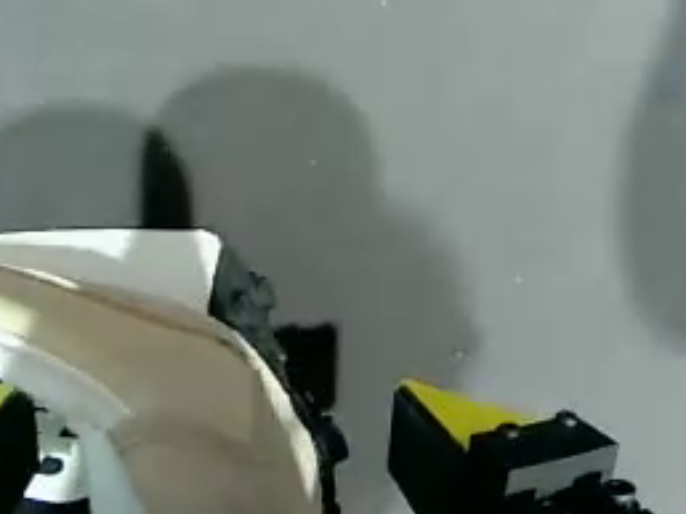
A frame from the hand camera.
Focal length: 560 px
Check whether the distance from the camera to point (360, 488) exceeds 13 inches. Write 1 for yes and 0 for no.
0
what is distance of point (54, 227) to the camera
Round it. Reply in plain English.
Somewhere near 6 inches.
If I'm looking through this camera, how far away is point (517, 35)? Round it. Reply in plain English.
Somewhere near 7 inches.
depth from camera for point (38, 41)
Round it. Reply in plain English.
Looks like 5 inches.
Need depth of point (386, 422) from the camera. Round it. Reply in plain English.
It's about 7 inches away.
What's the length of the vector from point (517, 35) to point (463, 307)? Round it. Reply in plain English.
I get 4 inches.
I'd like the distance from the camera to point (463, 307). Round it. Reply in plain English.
The camera is 7 inches from point (463, 307).
